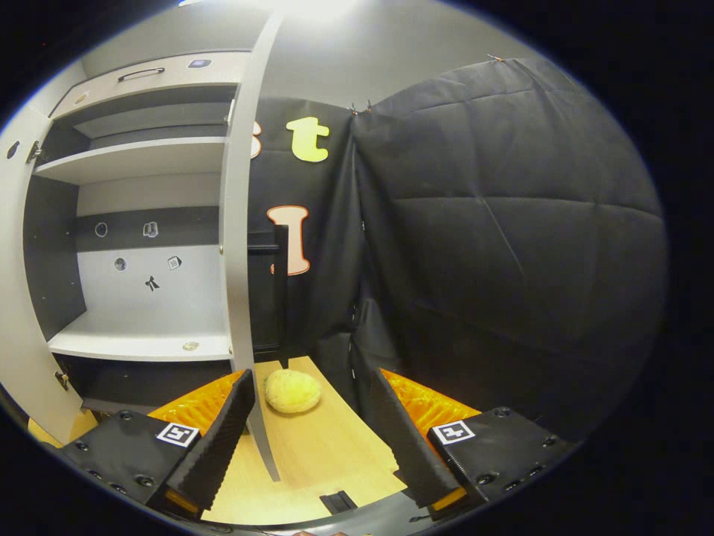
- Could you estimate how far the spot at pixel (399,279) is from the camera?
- 86.3cm from the camera.
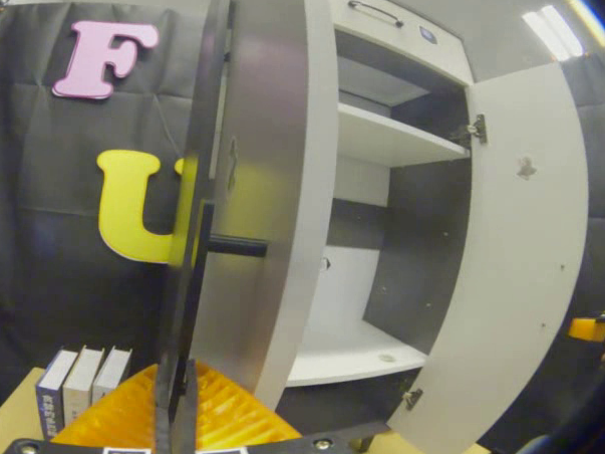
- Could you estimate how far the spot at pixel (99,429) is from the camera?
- 6.2cm from the camera.
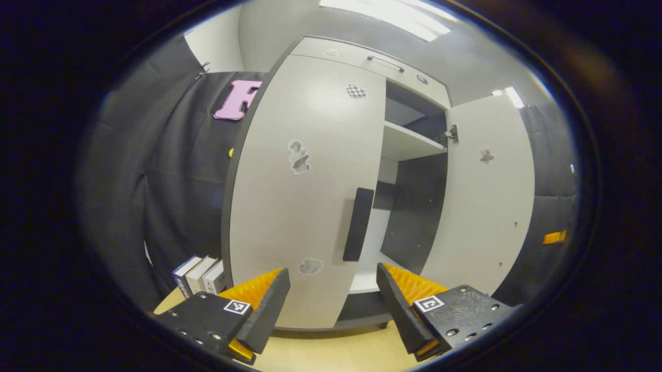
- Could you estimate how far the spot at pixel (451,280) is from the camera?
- 26.9cm from the camera.
